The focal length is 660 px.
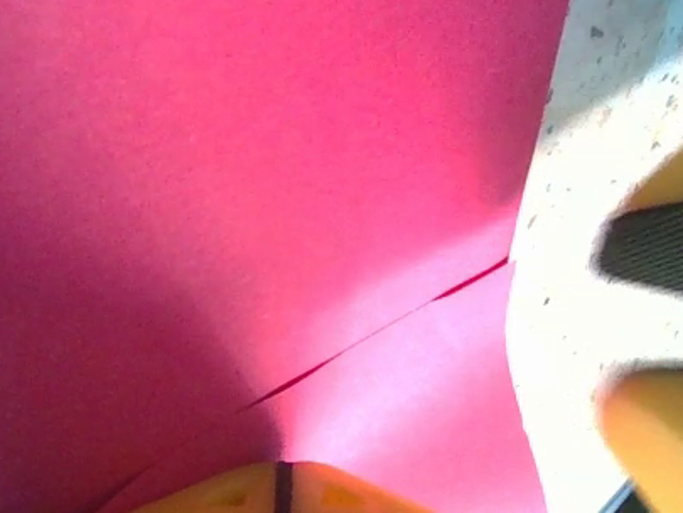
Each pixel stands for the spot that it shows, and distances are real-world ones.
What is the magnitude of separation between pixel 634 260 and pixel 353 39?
5.4 cm

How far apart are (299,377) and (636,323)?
0.444 feet

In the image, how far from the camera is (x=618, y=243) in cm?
9.3

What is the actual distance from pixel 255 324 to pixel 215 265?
1.1 centimetres

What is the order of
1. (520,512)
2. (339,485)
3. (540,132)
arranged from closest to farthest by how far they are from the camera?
1. (339,485)
2. (540,132)
3. (520,512)

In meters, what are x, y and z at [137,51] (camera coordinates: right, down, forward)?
(-0.016, -0.016, 0.050)

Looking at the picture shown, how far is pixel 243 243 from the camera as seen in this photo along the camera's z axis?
0.222 ft

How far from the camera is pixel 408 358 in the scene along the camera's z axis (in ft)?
0.339

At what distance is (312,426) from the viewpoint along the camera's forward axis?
9.3 centimetres

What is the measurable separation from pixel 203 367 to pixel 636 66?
0.293 feet

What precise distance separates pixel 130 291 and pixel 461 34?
0.154ft

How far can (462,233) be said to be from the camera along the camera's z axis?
97mm

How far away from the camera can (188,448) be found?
76 mm

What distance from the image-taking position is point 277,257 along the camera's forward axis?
72mm

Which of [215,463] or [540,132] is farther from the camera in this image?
[540,132]

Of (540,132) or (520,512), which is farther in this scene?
(520,512)

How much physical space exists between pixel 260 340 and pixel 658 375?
43mm

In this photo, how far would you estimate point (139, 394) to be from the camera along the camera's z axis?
0.067 meters

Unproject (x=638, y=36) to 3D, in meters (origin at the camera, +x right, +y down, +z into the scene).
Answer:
(0.047, -0.035, 0.110)

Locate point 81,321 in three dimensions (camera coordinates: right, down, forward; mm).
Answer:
(-24, 6, 58)

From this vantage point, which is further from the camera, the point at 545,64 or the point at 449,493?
the point at 449,493

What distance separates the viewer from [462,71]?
0.080 m

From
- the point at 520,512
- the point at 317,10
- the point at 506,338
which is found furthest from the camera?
the point at 520,512
